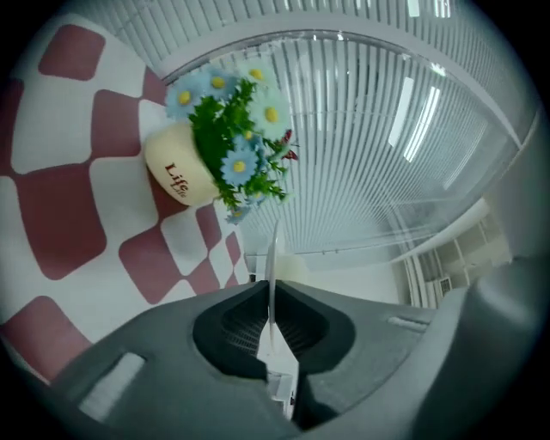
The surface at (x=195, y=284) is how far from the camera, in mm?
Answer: 184 mm
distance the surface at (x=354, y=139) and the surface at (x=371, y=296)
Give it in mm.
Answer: 2484 mm
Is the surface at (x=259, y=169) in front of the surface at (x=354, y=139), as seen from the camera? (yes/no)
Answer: yes
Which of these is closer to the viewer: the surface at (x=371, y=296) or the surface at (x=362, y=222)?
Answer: the surface at (x=362, y=222)
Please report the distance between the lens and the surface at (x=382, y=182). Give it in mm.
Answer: 377 mm
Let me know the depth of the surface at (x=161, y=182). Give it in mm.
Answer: 135 mm
